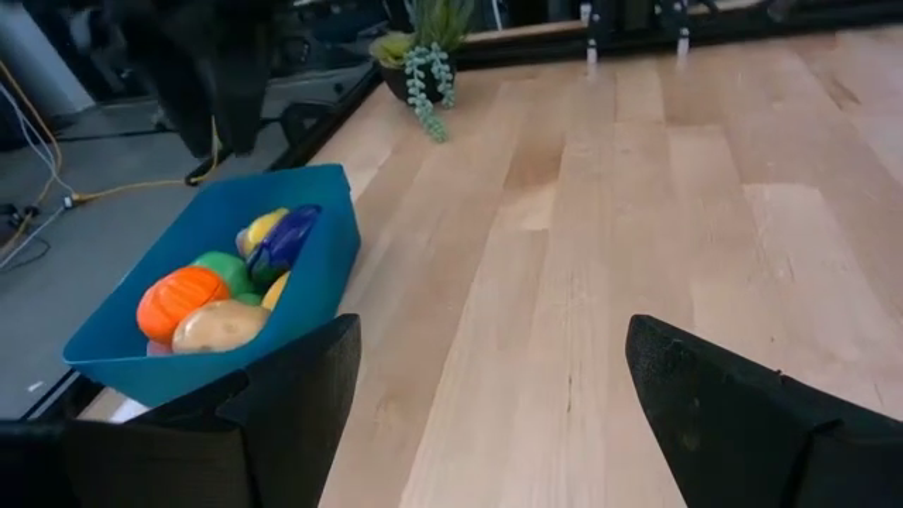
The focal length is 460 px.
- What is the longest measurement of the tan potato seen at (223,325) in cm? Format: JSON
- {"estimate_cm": 4.7}
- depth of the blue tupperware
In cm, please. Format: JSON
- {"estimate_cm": 26.9}
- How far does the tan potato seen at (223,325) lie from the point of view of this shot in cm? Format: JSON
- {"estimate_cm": 24.7}
